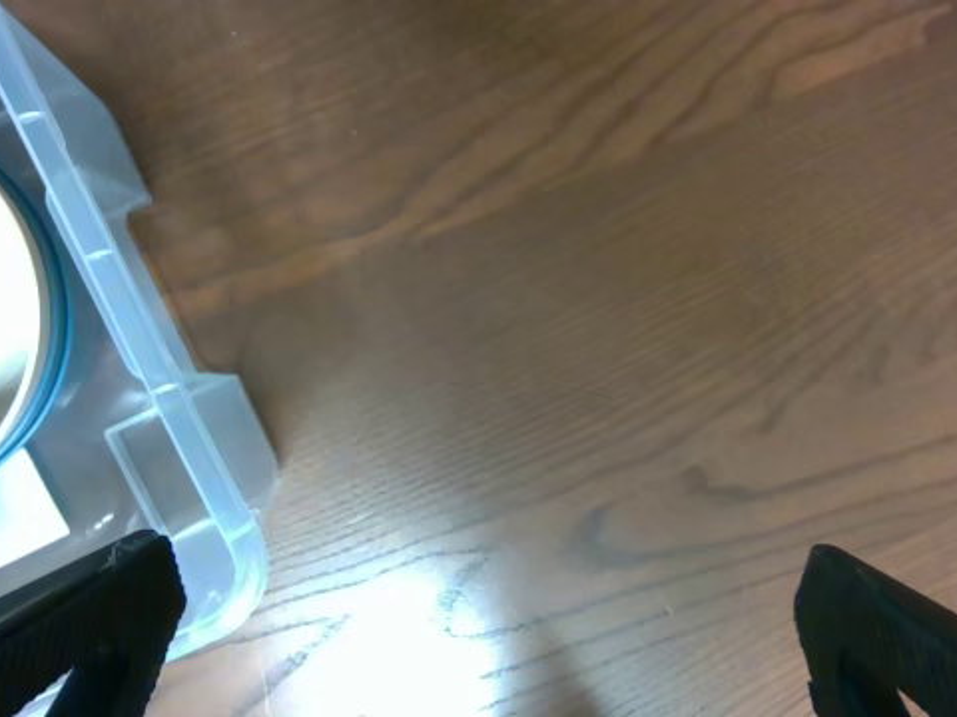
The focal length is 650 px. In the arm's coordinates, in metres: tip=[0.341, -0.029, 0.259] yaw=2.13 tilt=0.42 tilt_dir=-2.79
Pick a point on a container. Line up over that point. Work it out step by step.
Container: pixel (150, 451)
Where the gripper would land: (436, 412)
Error right in the picture ≈ -0.152 m
Error up in the picture ≈ -0.020 m
Picture right, in the arm's axes = (cos(yaw), sin(yaw)) = (cos(2.13), sin(2.13)) = (-0.531, 0.848)
Picture up, in the arm's axes = (-sin(yaw), cos(yaw)) = (-0.848, -0.531)
Move = error right * picture right + error up * picture up = -0.152 * (-0.531, 0.848) + (-0.020) * (-0.848, -0.531) = (0.098, -0.118) m
New position = tip + move = (0.341, -0.029) + (0.098, -0.118) = (0.439, -0.147) m
Distance to move = sqrt(0.098^2 + (-0.118)^2) = 0.153 m
Already lined up (within 0.02 m)? 0.153 >= 0.02, so no
